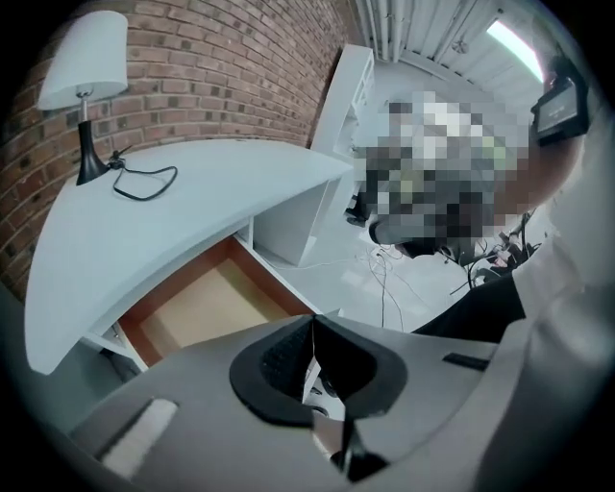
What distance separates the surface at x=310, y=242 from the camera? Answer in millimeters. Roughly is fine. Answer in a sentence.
The surface at x=310, y=242 has a depth from the camera of 1283 mm.
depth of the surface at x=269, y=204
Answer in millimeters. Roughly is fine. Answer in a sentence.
The camera sees the surface at x=269, y=204 at a depth of 203 mm.
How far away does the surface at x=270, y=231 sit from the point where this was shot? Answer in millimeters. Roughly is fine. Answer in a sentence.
Measured from the camera, the surface at x=270, y=231 is 1004 mm away.
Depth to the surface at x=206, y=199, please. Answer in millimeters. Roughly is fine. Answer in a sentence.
From the viewpoint of this photo, the surface at x=206, y=199 is 158 mm away.
